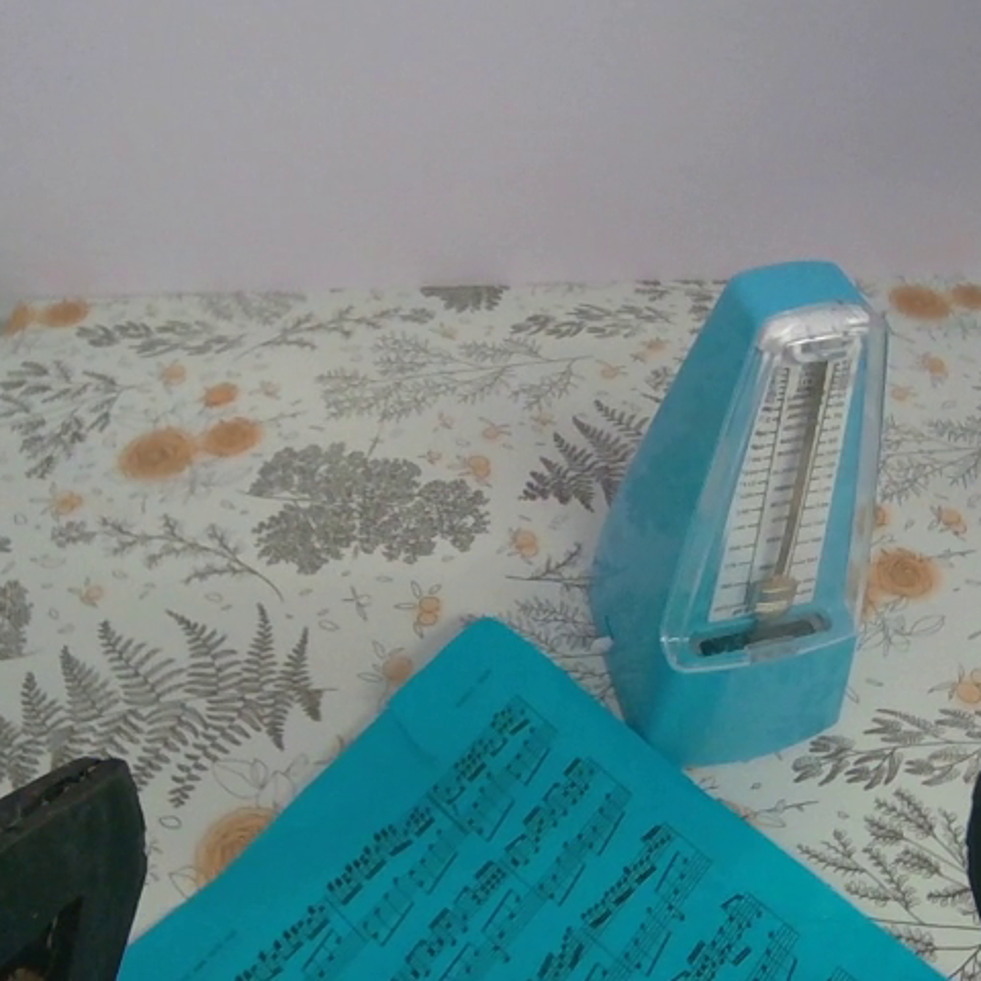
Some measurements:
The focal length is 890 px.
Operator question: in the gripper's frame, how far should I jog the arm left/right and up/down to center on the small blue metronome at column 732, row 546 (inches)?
right 2.5; down 3.1
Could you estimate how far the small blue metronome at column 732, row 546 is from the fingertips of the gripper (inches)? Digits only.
8.9
